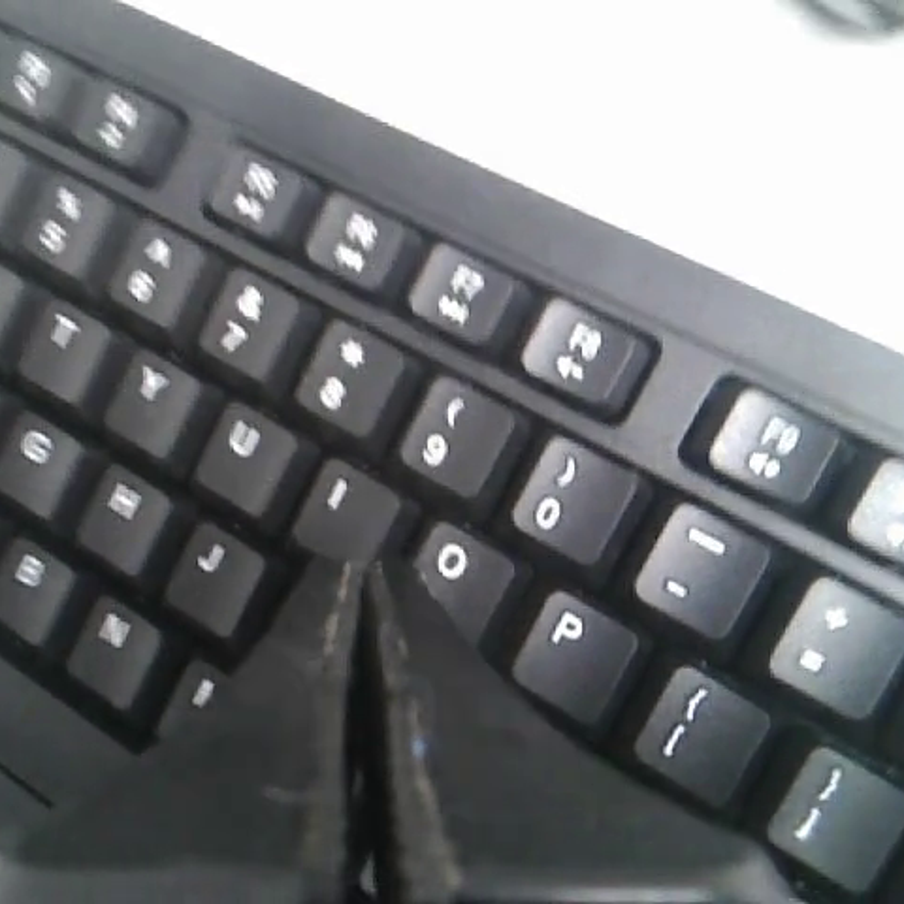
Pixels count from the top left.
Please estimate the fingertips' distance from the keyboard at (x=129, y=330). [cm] 7.4 centimetres.
